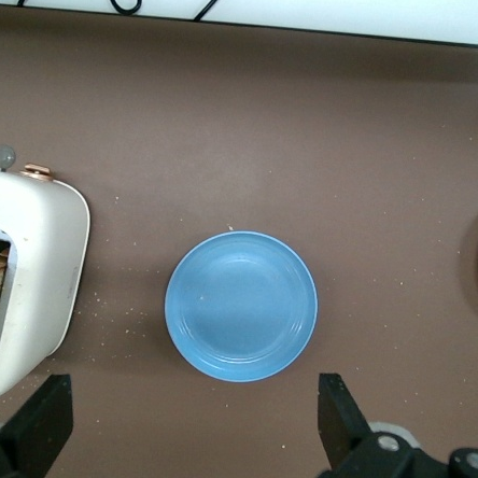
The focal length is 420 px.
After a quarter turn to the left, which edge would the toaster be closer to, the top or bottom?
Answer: Bottom.
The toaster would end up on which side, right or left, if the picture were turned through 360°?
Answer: Left.
